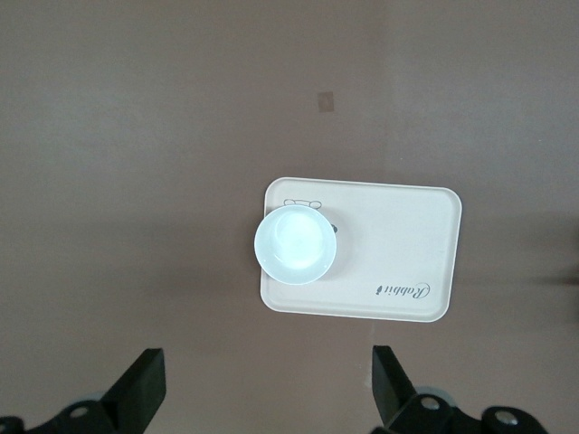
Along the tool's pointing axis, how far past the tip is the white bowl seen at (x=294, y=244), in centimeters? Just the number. 38.3
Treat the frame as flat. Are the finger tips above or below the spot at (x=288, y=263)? below
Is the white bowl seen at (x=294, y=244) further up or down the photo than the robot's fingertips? up
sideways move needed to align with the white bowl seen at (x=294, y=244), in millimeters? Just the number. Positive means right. 13
